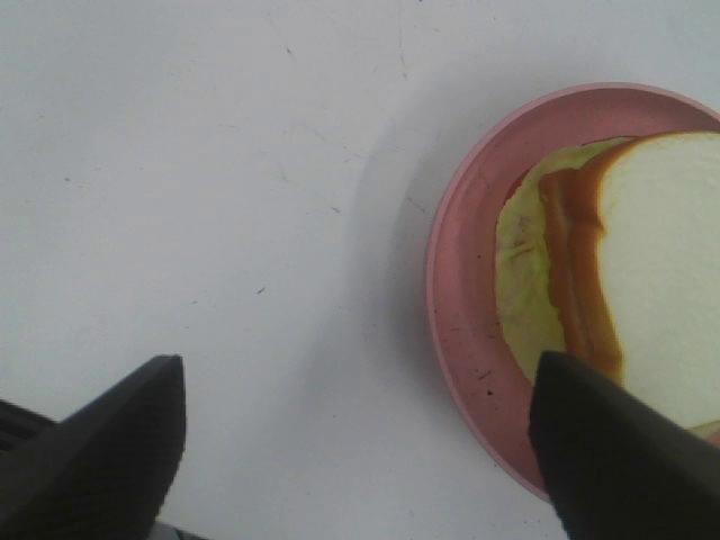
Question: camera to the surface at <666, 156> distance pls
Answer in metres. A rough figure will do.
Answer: Around 0.25 m.

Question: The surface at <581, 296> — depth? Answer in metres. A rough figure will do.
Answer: Around 0.25 m.

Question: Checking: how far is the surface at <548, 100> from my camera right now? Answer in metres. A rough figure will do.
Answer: Around 0.27 m.

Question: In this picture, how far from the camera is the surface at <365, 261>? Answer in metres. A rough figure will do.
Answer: Around 0.28 m.

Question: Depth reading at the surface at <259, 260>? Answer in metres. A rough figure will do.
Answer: Around 0.27 m.

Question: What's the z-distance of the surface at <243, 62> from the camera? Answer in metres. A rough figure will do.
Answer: Around 0.28 m.

